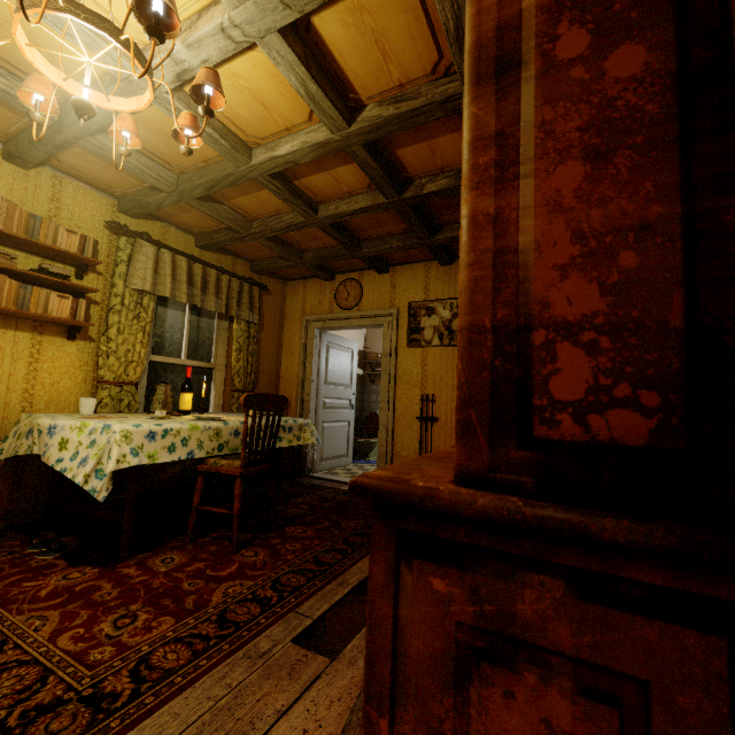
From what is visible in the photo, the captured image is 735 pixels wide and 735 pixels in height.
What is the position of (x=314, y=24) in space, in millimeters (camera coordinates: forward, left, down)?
(1814, 264, -1693)

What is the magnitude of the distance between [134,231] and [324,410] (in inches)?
127

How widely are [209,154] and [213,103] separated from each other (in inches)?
49.8

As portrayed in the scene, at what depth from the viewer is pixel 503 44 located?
638 mm

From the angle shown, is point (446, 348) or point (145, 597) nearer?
point (145, 597)

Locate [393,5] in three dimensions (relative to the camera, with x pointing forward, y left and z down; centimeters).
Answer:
(171, -12, -168)

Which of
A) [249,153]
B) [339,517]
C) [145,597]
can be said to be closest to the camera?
[145,597]

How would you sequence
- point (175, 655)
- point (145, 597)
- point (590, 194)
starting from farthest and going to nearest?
1. point (145, 597)
2. point (175, 655)
3. point (590, 194)

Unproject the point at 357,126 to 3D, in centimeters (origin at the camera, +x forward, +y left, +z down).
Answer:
(231, 6, -151)

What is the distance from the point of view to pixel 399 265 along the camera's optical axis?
15.9 ft

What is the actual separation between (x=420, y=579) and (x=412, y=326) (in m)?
4.17

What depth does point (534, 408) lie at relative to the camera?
555 mm

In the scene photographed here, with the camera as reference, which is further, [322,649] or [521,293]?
[322,649]

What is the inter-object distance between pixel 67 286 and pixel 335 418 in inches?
146

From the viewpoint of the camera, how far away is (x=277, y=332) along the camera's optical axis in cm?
554

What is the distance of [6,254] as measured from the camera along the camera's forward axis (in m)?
2.66

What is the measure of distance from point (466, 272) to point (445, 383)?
3.85 metres

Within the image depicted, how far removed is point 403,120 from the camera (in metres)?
2.23

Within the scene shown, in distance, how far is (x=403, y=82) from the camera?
211 cm

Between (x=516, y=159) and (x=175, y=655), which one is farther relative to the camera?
(x=175, y=655)

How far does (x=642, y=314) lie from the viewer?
50 centimetres

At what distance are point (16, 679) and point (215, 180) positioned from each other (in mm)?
3105

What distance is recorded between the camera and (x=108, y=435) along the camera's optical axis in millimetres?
2189
